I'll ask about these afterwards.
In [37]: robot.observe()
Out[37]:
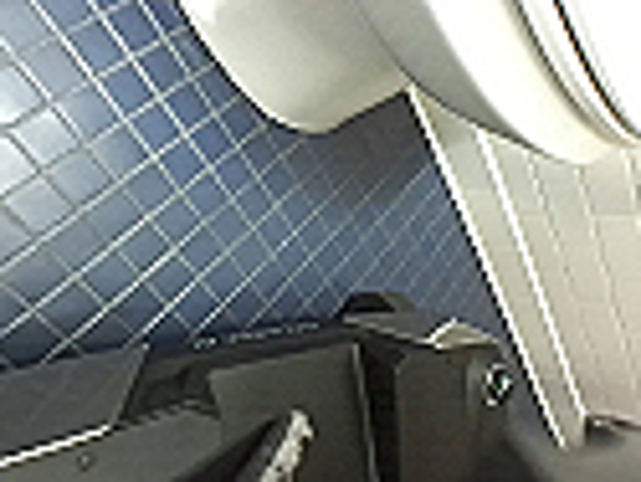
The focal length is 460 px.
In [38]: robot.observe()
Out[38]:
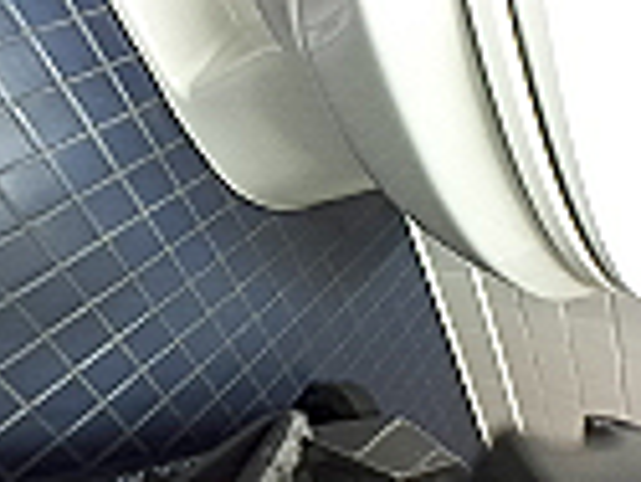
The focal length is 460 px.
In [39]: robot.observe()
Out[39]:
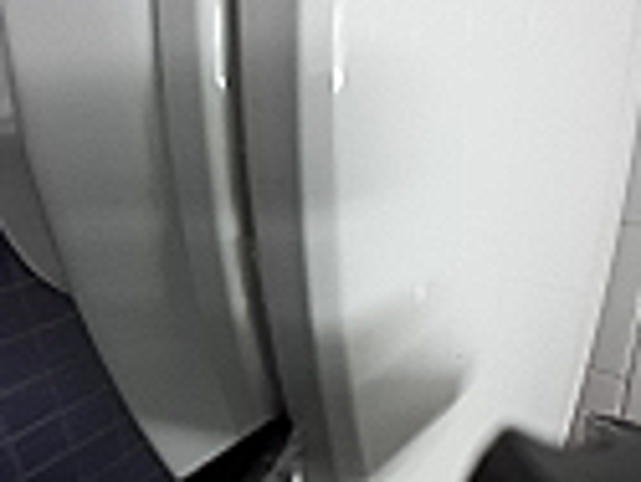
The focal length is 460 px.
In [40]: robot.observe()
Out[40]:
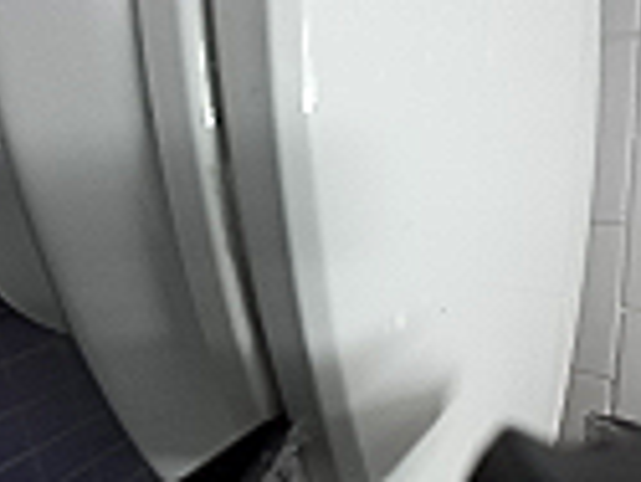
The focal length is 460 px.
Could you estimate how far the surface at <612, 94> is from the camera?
401 millimetres

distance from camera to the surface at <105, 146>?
122 millimetres

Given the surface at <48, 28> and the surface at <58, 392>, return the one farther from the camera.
the surface at <58, 392>

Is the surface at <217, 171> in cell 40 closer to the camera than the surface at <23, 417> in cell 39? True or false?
true

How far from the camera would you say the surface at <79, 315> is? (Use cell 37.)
534 millimetres

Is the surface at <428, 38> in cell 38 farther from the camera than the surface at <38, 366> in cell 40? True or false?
false

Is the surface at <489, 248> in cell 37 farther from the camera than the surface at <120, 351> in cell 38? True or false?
true

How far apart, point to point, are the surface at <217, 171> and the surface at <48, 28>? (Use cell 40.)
58 millimetres

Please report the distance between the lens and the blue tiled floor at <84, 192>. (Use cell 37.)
540 millimetres

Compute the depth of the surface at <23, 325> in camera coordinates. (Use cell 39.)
484 millimetres

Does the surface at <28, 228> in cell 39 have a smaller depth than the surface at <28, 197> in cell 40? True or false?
false

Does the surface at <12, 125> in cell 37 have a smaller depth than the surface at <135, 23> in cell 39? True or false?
false

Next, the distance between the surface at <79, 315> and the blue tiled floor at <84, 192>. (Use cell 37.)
139 millimetres

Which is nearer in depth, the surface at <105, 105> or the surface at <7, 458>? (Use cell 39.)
the surface at <105, 105>

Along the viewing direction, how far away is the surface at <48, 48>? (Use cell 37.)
522 millimetres

